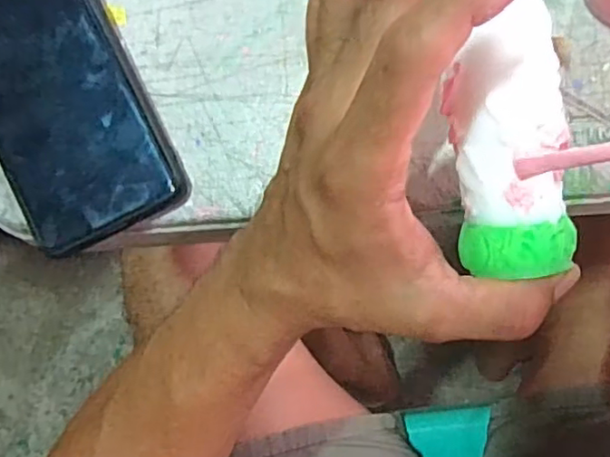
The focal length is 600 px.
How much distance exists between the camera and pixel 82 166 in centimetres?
29.9

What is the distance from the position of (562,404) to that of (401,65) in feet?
1.33

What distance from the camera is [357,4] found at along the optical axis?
204 mm

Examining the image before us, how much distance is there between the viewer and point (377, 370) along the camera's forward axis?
2.859 feet

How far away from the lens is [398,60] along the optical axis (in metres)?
0.17

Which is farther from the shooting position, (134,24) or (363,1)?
(134,24)

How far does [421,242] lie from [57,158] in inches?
7.24

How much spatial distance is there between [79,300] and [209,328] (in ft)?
3.04

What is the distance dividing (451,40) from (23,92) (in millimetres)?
223

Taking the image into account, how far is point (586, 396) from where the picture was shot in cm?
46.1

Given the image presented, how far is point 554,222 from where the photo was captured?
21.0 centimetres

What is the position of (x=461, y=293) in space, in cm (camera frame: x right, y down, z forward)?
(5.7, 2.4, 21.3)

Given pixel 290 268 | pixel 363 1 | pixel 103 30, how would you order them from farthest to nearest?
pixel 103 30 → pixel 290 268 → pixel 363 1

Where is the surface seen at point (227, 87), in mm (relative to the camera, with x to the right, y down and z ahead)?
(-36, -68, 301)

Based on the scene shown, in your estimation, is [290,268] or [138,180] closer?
[290,268]

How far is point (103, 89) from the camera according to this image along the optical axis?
0.984 feet

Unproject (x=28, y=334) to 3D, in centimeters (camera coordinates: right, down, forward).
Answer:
(-48.1, 18.9, 111.5)

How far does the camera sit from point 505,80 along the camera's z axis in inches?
8.03

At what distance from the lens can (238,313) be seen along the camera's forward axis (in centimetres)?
25.8

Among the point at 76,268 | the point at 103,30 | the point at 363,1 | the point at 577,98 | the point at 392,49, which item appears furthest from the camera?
the point at 76,268

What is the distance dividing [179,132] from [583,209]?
19.9 cm

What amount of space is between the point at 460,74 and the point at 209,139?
13.4 centimetres
